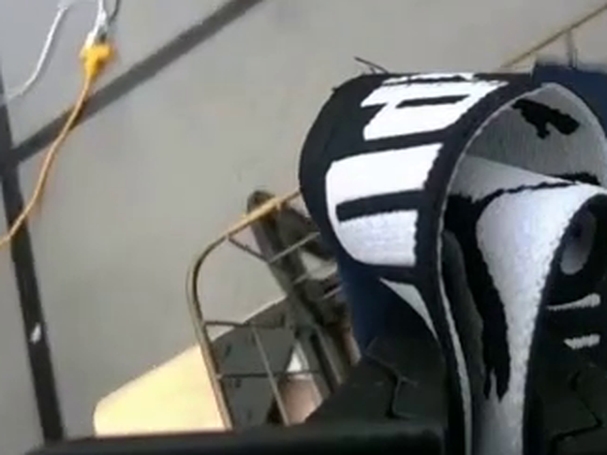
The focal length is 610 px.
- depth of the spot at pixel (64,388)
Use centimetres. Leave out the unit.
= 163.5
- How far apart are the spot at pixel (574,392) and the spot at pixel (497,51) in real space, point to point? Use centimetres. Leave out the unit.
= 137.5
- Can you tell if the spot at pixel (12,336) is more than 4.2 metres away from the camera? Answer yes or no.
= no
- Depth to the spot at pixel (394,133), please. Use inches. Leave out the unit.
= 3.6
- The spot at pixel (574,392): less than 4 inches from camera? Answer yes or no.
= yes
